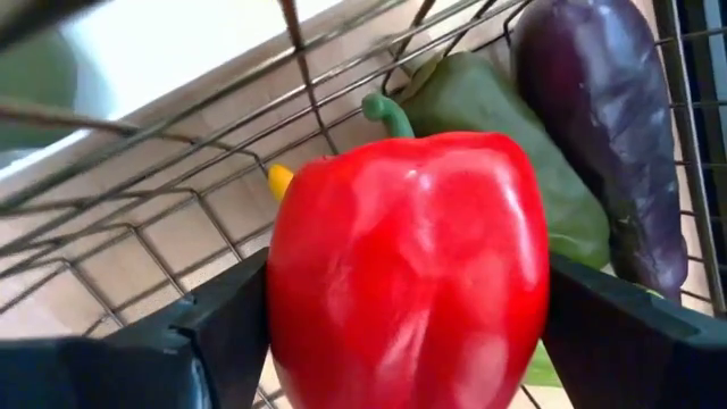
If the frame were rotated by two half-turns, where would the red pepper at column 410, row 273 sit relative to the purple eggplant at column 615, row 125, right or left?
left
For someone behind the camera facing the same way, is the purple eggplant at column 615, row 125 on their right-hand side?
yes
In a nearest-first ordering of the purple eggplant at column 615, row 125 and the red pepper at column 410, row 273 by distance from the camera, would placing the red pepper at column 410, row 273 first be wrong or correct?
correct
